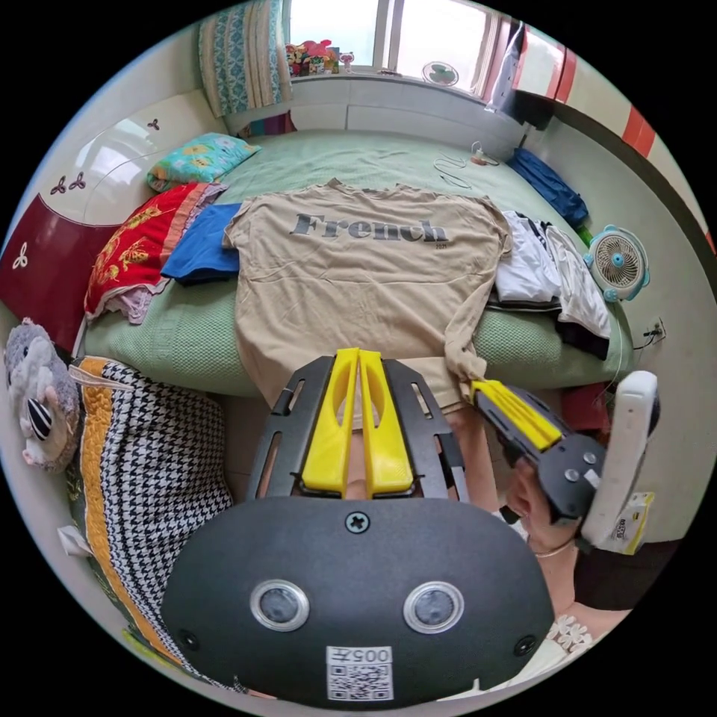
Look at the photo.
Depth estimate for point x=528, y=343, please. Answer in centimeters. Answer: approx. 58.8 cm
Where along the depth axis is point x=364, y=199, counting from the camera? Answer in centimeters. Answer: approx. 74.7 cm
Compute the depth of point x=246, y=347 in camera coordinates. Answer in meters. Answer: approx. 0.547 m
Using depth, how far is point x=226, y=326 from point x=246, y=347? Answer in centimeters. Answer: approx. 11.5 cm
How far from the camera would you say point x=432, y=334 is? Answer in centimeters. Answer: approx. 55.9 cm
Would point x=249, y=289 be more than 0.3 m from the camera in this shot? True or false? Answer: true
